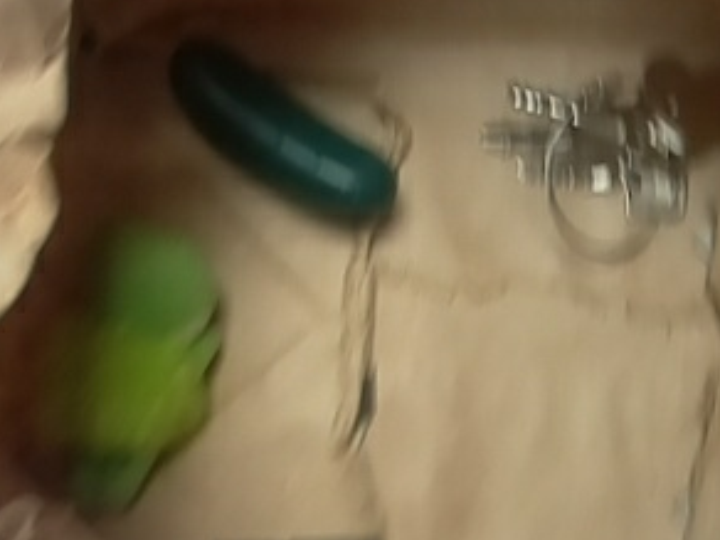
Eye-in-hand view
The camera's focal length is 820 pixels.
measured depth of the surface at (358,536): 22.3 cm
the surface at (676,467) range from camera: 22.8 cm
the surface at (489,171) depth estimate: 24.6 cm
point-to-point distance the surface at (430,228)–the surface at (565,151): 4.7 cm
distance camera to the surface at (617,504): 22.6 cm
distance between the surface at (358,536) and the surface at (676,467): 9.4 cm
